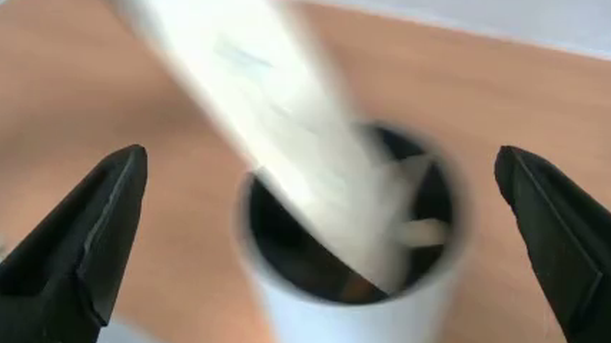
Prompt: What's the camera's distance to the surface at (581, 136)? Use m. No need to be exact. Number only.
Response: 0.54

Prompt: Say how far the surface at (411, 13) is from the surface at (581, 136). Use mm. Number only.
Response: 303

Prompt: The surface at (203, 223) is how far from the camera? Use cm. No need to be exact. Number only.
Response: 54

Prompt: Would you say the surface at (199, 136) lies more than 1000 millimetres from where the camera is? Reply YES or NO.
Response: NO

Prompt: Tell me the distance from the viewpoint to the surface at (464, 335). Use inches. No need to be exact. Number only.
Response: 17

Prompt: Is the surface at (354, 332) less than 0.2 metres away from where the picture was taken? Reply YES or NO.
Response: NO

